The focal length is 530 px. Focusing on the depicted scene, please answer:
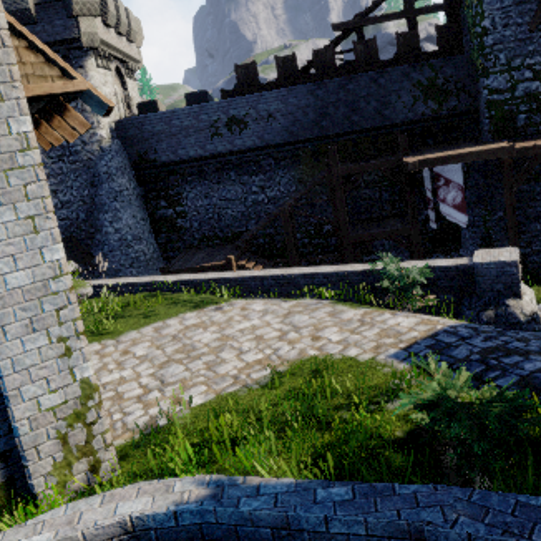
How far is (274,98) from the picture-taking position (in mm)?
25175

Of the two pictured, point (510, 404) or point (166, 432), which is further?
point (166, 432)

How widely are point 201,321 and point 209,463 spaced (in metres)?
5.39

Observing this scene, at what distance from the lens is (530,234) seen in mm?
22288

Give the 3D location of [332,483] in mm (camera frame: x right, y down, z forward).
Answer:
(583, 1953, 5186)

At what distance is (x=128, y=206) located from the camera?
85.5 ft

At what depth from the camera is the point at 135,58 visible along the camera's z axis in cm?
3202

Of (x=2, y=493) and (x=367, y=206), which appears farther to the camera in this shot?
(x=367, y=206)

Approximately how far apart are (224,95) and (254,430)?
22.5 m

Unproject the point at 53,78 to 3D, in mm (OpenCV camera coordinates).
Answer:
(-2626, -2341, 6268)

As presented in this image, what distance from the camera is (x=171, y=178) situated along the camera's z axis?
2762 cm

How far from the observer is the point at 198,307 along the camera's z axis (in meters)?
13.0

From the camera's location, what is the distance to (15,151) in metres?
5.84

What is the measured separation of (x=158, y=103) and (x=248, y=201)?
8697 mm

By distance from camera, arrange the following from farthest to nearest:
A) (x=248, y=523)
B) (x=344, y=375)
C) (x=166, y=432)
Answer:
(x=344, y=375), (x=166, y=432), (x=248, y=523)

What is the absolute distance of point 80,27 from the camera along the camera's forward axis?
76.5 feet

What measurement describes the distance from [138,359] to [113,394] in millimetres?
1327

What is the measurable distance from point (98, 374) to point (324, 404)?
4889mm

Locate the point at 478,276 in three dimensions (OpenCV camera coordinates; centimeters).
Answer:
(486, 8, 1239)

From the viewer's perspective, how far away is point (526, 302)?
480 inches

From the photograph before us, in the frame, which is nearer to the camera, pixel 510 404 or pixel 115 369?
pixel 510 404

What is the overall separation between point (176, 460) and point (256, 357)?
332 centimetres

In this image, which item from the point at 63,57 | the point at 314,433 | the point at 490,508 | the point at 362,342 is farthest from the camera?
the point at 63,57
